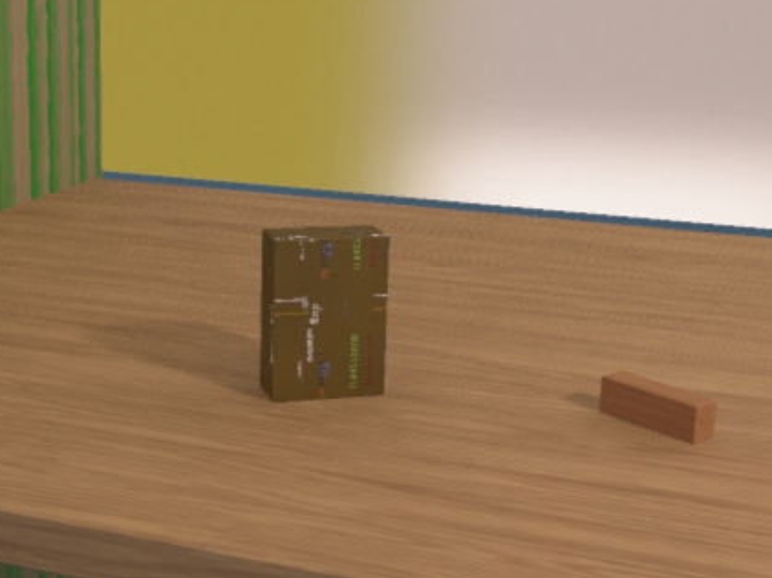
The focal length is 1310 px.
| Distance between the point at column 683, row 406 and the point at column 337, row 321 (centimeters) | 19.6 |
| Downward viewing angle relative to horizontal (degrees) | 15 |
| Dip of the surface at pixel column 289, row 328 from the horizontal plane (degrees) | 90 |
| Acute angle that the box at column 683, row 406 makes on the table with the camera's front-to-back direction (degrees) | 44 |
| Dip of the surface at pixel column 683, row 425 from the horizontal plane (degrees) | 90 |
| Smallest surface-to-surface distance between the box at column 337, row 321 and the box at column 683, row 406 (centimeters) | 12.4 |
